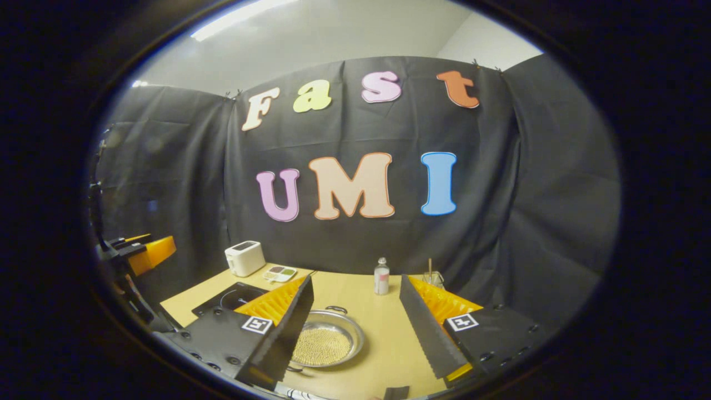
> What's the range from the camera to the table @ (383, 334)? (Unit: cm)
approximately 43.3 centimetres
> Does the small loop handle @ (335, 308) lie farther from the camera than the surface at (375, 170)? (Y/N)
N
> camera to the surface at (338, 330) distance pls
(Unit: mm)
approximately 453 millimetres
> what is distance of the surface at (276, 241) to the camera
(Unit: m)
approximately 0.954 metres
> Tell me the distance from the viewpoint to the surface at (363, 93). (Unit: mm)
approximately 708 millimetres
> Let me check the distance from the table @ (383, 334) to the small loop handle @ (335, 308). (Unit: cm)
approximately 22.8 centimetres
